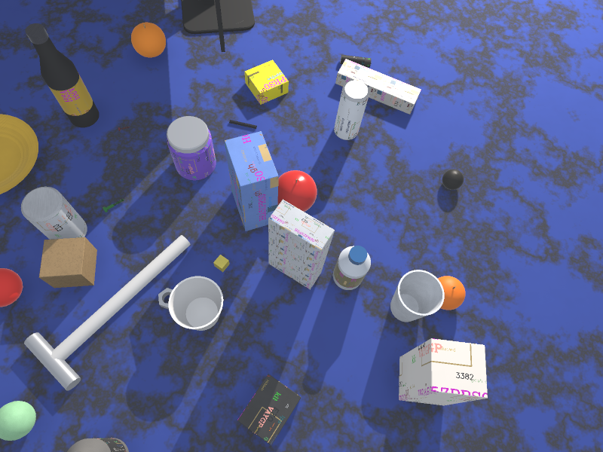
**Question:** What's the range from the camera to the hammer @ (98, 319)? Reply in plain English.
**Answer:** Roughly 79.2cm from the viewpoint.

**Question:** What's the range from the camera to the cup @ (417, 296)? Reply in plain English.
**Answer:** Roughly 85.3cm from the viewpoint.

**Question:** What's the range from the camera to the point at (4, 274)? Reply in plain English.
**Answer:** Roughly 78.2cm from the viewpoint.

**Question:** What's the range from the camera to the bottle @ (63, 79)? Reply in plain English.
**Answer:** Roughly 85.1cm from the viewpoint.

**Question:** What's the range from the camera to the box @ (298, 243)? Reply in plain English.
**Answer:** Roughly 70.9cm from the viewpoint.

**Question:** What's the range from the camera to the point at (322, 236)? Reply in plain English.
**Answer:** Roughly 68.7cm from the viewpoint.

